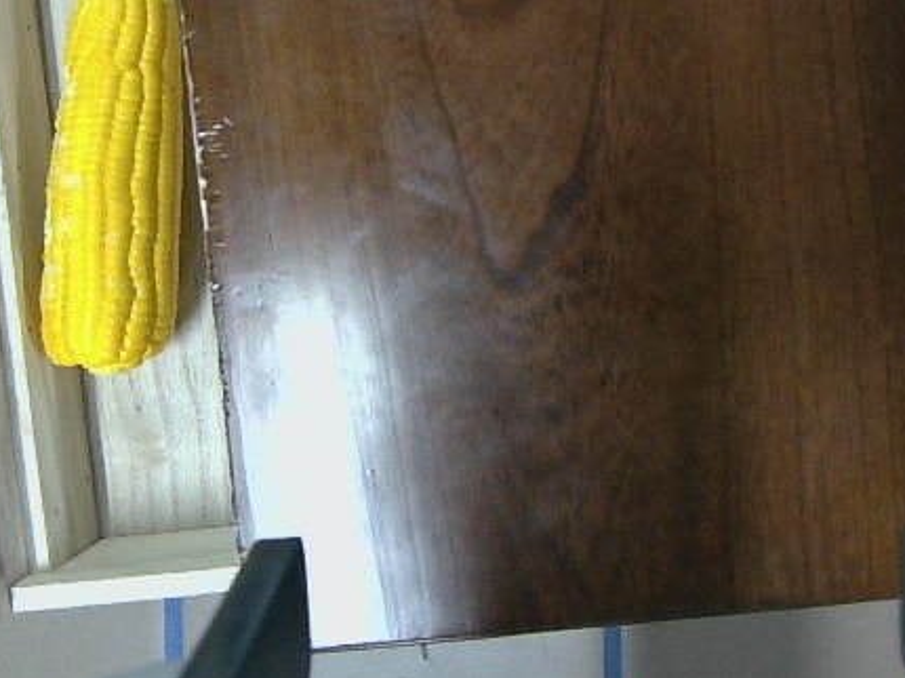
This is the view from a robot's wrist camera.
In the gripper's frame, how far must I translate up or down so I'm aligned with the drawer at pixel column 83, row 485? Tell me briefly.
Shift 9.0 cm down.

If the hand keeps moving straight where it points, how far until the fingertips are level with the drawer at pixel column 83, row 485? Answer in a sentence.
In the pointing direction, the distance still to close between the jaws and the drawer at pixel column 83, row 485 is 24.3 cm.

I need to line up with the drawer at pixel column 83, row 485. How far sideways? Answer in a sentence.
The arm's lateral step to align the jaws with the drawer at pixel column 83, row 485 is 20.0 cm to the left.

